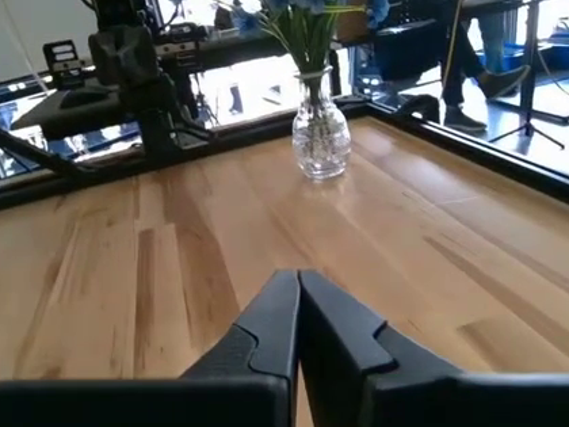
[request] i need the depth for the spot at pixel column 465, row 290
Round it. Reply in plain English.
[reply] It's 34cm away.
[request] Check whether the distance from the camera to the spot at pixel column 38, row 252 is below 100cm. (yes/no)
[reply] Yes.
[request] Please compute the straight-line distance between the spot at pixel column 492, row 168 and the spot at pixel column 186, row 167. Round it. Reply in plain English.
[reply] Close to 44cm.
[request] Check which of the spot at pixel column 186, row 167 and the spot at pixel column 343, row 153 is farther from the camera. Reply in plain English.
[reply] Looks like the spot at pixel column 186, row 167.
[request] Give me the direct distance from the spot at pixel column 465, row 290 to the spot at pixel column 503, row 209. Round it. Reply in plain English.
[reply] The distance is about 14cm.
